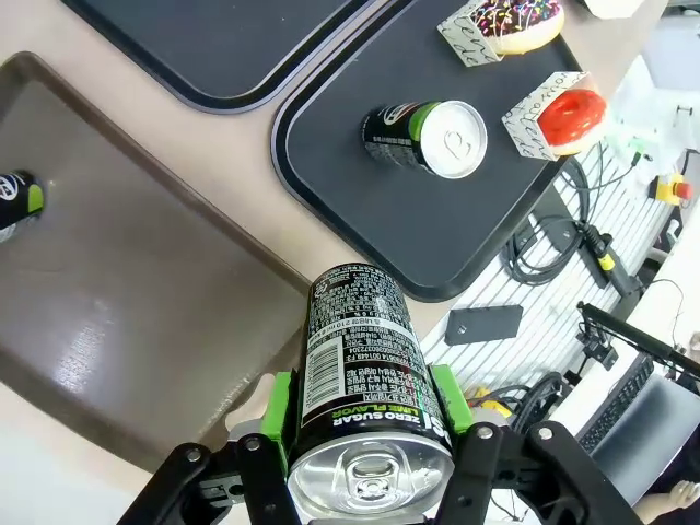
[request] What distance is point 496,278 from the camera at?
(a) 316 millimetres (b) 640 millimetres
[reply] b
[request] Need depth of the can at 361,361 from the camera.
(a) 125 millimetres (b) 461 millimetres (c) 193 millimetres (d) 299 millimetres
[reply] a
[request] Tell me the distance from the camera to point 466,468.
(a) 91 millimetres (b) 59 millimetres
[reply] a
[request] What's the range from the camera to point 254,478?
(a) 180 millimetres (b) 90 millimetres
[reply] b
[request] Please give distance of point 570,461 from the can at 361,361.
(a) 220 millimetres (b) 71 millimetres (c) 125 millimetres (d) 386 millimetres
[reply] b
